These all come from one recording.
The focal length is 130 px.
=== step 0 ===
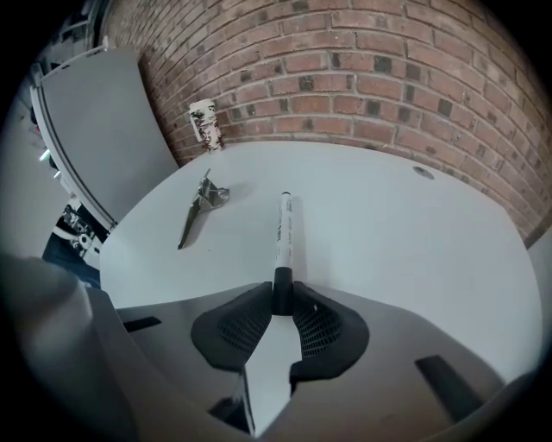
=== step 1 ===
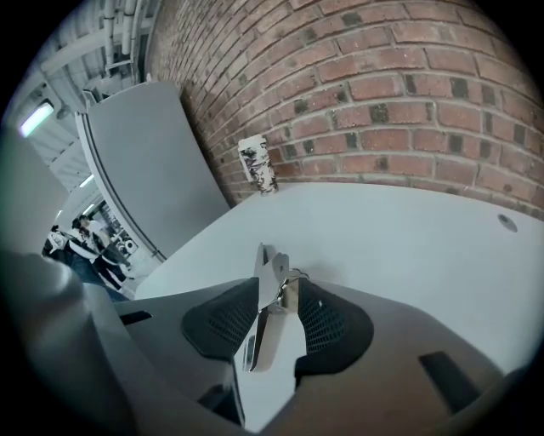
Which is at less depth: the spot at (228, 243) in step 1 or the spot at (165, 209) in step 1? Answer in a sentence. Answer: The nearer to the camera, of the spot at (228, 243) in step 1 and the spot at (165, 209) in step 1, is the spot at (228, 243) in step 1.
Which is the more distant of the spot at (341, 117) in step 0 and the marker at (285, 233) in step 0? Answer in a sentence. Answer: Of the spot at (341, 117) in step 0 and the marker at (285, 233) in step 0, the camera is farther from the spot at (341, 117) in step 0.
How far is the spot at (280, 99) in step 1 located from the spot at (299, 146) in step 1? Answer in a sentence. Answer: The straight-line distance between the spot at (280, 99) in step 1 and the spot at (299, 146) in step 1 is 0.148 m.
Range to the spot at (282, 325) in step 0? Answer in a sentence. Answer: The spot at (282, 325) in step 0 sits 0.087 m from the camera.
